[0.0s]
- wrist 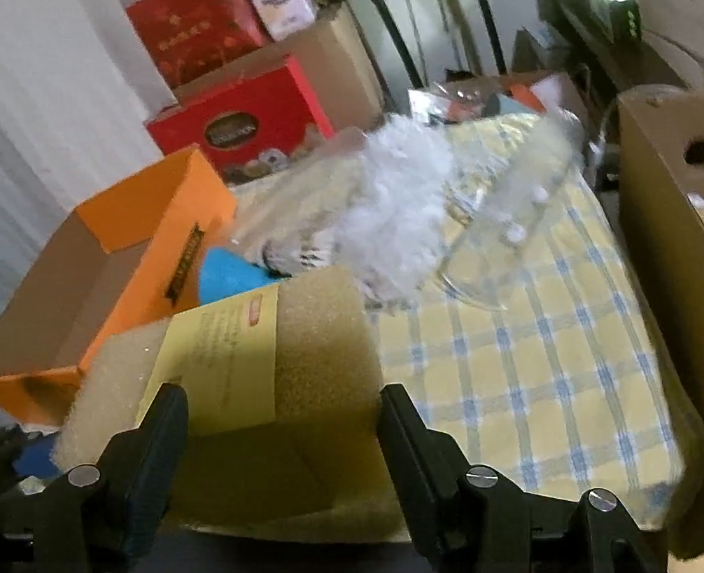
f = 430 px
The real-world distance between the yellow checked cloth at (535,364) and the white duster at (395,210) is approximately 13.8 centimetres.
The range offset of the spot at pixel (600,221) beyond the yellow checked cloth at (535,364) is 5.7 centimetres.
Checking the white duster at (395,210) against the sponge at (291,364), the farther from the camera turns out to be the white duster.
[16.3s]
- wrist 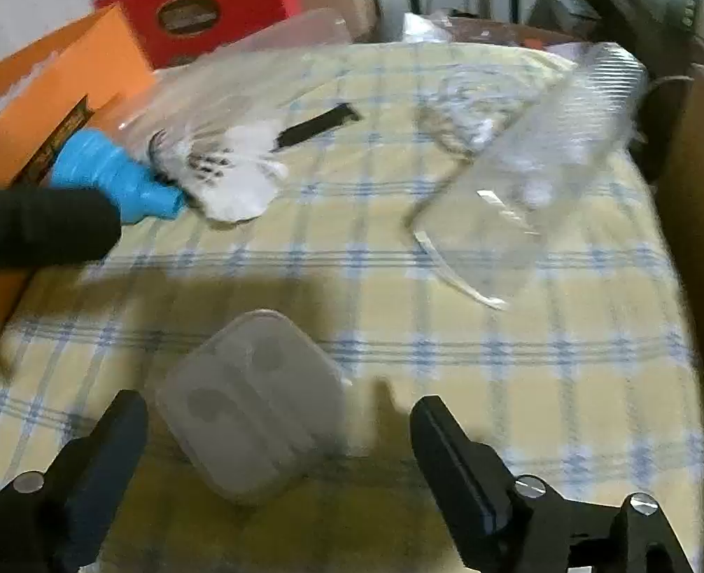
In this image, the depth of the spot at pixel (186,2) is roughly 53.2 centimetres.
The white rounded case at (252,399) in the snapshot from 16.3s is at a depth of 14.9 centimetres.
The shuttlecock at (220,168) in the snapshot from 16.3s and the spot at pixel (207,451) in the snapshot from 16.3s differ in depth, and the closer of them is the spot at pixel (207,451) in the snapshot from 16.3s.
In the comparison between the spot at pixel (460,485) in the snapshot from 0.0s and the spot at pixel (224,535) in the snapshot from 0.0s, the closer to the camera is the spot at pixel (460,485) in the snapshot from 0.0s.
